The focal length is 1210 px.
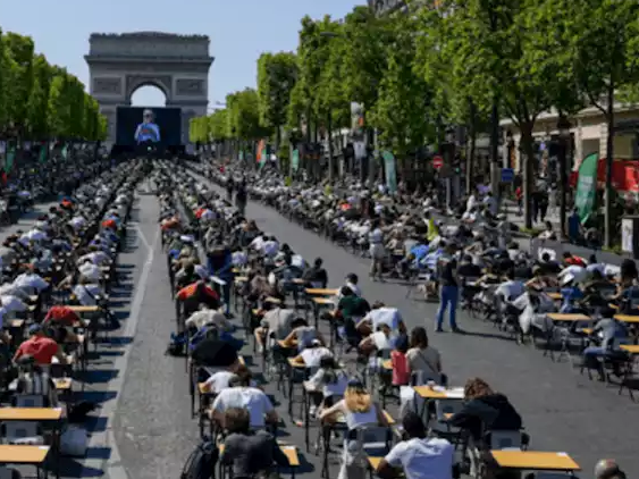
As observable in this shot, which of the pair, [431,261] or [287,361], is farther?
[431,261]

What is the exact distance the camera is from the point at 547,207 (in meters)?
61.2

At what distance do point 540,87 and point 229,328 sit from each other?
93.2 feet

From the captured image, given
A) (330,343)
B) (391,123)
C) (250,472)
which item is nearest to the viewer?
(250,472)

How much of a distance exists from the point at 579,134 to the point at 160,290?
49.4 meters

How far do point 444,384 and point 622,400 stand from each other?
5093 mm

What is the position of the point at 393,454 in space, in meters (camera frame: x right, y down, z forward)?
(0.66, 1.95, 11.23)

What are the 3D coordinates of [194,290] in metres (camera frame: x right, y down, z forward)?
(-2.25, 0.91, 21.66)

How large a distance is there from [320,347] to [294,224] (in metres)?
47.4

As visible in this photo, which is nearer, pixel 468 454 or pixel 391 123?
pixel 468 454

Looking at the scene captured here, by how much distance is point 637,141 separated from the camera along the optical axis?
71125 millimetres

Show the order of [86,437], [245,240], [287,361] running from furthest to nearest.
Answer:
1. [245,240]
2. [287,361]
3. [86,437]

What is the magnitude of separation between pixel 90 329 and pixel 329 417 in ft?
33.9

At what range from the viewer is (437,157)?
242 feet

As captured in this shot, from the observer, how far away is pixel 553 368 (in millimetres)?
22255

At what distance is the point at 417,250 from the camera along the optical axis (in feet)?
111

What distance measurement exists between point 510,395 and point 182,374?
5.38 m

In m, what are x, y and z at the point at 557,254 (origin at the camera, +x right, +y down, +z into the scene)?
(6.76, 0.42, 35.75)

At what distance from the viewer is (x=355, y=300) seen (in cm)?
2195

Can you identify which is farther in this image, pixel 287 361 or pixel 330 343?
pixel 330 343

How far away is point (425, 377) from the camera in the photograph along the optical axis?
15826 mm

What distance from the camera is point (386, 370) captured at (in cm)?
1826

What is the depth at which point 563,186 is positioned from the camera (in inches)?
1747
